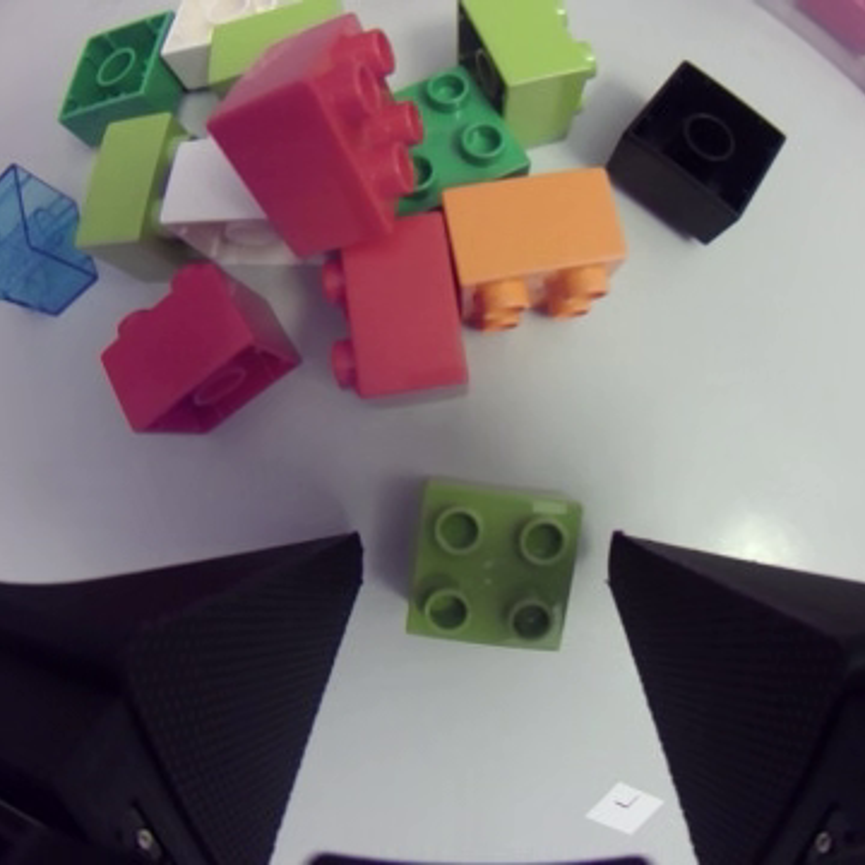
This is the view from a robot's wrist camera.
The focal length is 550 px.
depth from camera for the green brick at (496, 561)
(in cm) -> 10.2 centimetres, roughly.
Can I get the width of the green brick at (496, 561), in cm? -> 3.1 centimetres or so.
